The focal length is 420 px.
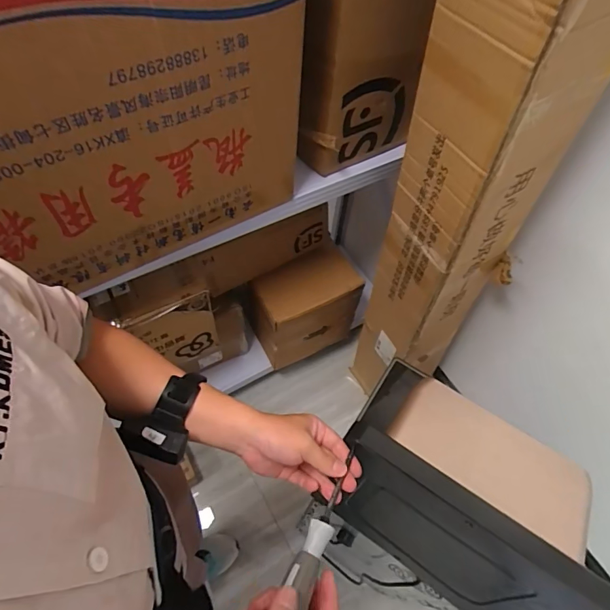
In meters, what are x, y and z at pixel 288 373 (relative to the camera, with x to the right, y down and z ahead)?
(-0.070, 0.286, 1.748)

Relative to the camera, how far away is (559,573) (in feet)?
1.46

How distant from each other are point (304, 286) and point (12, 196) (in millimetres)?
850

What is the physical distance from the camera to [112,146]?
54.5cm

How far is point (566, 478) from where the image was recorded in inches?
19.94

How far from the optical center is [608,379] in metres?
1.18

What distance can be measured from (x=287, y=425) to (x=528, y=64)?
516 millimetres

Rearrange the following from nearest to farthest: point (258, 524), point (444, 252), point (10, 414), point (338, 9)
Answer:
point (10, 414) < point (338, 9) < point (444, 252) < point (258, 524)

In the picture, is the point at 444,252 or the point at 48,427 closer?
the point at 48,427

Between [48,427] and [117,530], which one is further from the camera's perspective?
[117,530]

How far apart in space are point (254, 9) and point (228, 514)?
140.0 cm

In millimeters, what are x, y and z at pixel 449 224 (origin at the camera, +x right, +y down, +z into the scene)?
(267, -147, 768)

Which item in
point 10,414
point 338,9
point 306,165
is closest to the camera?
point 10,414

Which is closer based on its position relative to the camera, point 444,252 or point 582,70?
point 582,70

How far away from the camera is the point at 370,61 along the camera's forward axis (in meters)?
0.73

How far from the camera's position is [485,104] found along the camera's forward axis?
0.58m

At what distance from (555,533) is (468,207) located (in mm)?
483

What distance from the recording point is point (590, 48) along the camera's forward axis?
0.51 meters

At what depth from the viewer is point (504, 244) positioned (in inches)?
35.78

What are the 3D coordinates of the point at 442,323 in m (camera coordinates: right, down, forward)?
(0.371, 0.050, 1.125)

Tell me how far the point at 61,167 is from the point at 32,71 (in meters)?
0.12

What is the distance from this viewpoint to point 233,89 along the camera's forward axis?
59.1 centimetres

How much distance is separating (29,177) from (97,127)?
0.10 m
